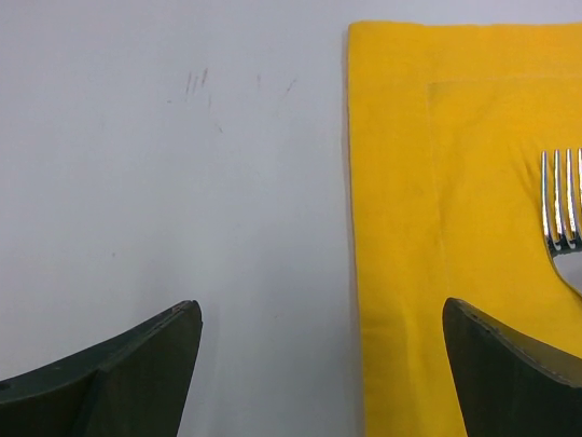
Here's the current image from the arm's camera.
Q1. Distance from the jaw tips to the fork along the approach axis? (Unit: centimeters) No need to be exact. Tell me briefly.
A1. 5 cm or so.

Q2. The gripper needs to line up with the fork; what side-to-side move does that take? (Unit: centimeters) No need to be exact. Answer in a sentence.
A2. It's 12 cm right.

